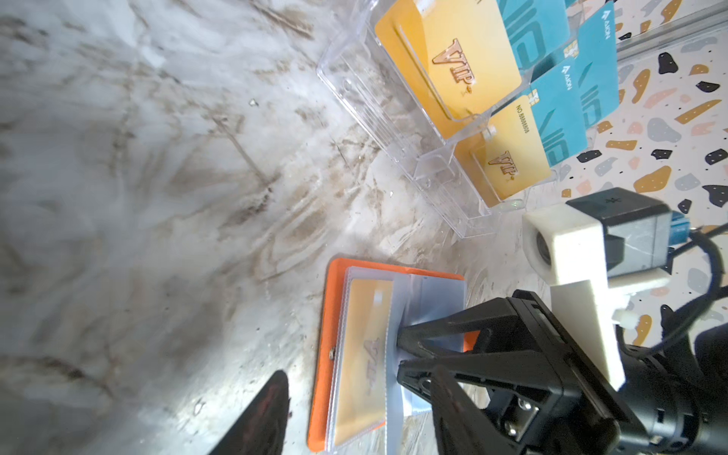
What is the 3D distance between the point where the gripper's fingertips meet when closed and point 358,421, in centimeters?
8.7

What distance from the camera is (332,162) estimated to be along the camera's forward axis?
0.151 m

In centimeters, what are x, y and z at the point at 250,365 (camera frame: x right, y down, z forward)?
(-5.1, 5.5, 12.0)

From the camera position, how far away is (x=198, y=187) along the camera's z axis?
105mm

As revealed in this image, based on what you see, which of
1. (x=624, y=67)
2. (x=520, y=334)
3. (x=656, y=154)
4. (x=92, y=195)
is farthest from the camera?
(x=624, y=67)

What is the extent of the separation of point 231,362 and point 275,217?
0.212 ft

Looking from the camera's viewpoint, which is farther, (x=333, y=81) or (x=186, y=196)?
(x=333, y=81)

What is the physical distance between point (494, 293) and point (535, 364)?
0.673 feet

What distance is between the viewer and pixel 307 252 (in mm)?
140

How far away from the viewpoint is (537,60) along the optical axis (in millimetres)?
165

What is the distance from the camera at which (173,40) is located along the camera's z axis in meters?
0.099

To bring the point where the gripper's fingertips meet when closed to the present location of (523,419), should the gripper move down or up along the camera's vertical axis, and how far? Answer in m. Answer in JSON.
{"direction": "down", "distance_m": 0.042}

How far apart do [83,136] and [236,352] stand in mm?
92

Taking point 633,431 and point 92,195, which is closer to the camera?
point 92,195

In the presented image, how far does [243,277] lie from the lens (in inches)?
4.63

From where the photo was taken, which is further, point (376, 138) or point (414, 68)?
point (376, 138)

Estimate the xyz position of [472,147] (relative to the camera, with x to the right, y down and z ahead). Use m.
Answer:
(0.086, -0.065, 0.195)

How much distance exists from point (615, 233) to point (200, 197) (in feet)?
0.576

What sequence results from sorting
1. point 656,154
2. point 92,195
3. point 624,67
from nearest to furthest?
1. point 92,195
2. point 656,154
3. point 624,67

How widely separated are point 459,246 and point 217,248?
222mm

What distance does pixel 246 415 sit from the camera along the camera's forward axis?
2.83 inches

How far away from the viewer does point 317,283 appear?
0.475 feet

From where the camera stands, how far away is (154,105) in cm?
9.5

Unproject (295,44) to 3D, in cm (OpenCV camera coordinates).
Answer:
(-3.3, -9.6, 13.4)

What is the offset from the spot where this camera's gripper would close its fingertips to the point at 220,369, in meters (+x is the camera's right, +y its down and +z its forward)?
(-0.060, 0.002, 0.017)

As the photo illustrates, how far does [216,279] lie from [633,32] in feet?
2.980

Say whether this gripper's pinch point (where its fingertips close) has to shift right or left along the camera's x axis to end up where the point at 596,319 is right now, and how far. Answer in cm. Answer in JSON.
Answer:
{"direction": "right", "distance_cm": 11.4}
